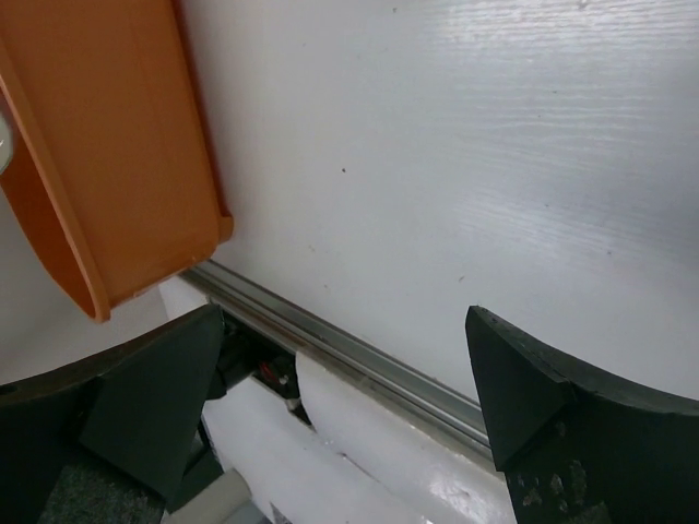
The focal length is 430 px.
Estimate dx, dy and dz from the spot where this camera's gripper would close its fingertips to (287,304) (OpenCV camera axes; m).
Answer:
(-0.076, 0.033, 0.344)

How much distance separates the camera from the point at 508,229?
263 millimetres

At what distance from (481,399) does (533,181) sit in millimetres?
152

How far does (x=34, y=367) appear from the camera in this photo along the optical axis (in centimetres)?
67.4

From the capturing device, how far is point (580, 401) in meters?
0.072

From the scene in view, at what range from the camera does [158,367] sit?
0.102 metres

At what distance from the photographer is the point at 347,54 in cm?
29.1

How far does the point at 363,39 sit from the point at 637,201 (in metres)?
0.189

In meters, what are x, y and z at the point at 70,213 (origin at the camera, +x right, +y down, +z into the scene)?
(-0.238, -0.037, 0.349)

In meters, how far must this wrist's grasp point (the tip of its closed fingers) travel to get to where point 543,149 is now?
0.153

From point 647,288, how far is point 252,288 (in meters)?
0.429

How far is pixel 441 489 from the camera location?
41.7 cm

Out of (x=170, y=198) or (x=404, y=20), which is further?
(x=170, y=198)

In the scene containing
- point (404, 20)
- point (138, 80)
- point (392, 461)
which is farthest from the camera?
point (392, 461)

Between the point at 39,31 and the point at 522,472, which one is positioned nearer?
the point at 522,472

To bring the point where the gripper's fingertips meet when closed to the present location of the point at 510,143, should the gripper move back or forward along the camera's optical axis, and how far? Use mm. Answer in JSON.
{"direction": "forward", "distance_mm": 91}

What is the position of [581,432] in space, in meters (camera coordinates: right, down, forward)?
(0.038, 0.029, 0.072)

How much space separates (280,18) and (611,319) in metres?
0.306

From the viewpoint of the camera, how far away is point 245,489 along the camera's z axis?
99.6 cm

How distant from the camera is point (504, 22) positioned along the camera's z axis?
217mm

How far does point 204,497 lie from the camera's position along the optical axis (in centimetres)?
100.5

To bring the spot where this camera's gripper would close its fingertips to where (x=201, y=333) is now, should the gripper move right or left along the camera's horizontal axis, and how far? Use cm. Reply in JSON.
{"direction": "left", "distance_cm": 4.2}

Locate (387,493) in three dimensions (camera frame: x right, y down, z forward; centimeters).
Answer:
(3.4, 28.4, 51.4)

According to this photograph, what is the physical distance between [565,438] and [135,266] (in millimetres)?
419

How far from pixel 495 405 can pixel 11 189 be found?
635 mm

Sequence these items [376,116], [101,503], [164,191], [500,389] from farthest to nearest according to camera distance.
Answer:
[164,191] → [376,116] → [500,389] → [101,503]

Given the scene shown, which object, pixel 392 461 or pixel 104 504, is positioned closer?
pixel 104 504
